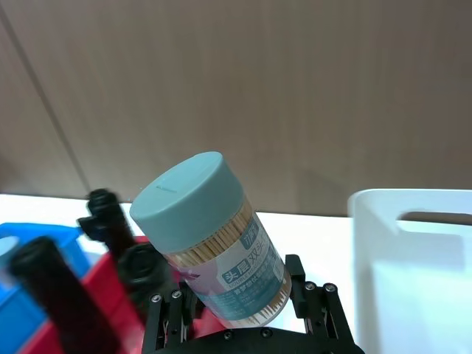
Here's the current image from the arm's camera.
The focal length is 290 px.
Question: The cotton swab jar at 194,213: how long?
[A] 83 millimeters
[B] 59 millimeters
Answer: A

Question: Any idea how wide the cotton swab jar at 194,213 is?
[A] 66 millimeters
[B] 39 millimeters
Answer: B

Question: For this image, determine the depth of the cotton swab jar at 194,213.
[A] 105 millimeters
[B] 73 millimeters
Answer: A

